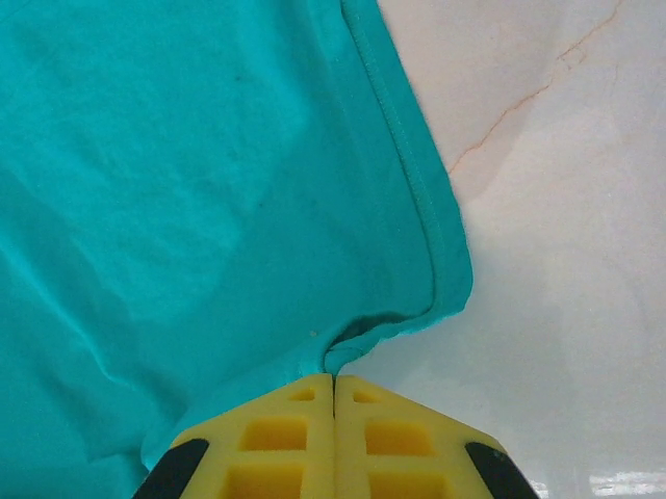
How far into the scene is the point at (x=608, y=421), counting from the camera? Measure in cm. Number only.
Answer: 15.9
How far off is the point at (x=440, y=165) from whoever took this picture? Measure in cm. Number only.
Answer: 18.6
how far away is the point at (x=78, y=141) from the camera in this shot
Measure in cm. Number only.
Answer: 27.6
how far the point at (x=440, y=165) from the point at (x=85, y=95)
Measure in cm. Number only.
Answer: 24.4
between the point at (x=97, y=272) and the point at (x=249, y=125) which is further from camera
Answer: point at (x=97, y=272)
distance from the point at (x=608, y=421) to the point at (x=97, y=272)? Measure in cm. Number only.
Answer: 28.7
